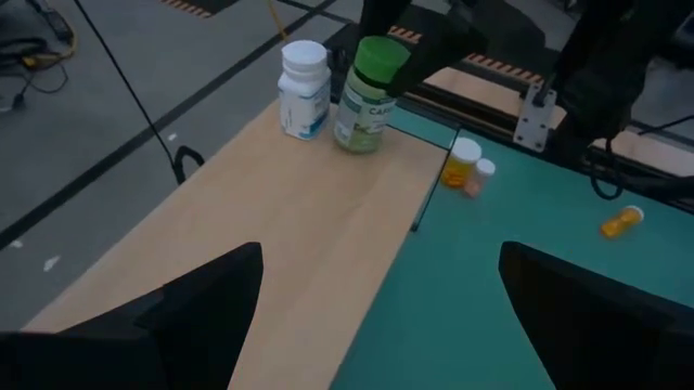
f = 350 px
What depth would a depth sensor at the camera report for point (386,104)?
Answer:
30.8 cm.
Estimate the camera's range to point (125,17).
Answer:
224.3 cm.
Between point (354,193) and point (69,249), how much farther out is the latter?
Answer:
97.4 cm.
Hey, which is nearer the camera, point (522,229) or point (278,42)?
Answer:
Point (522,229).
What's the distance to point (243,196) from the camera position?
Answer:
30.9 cm.
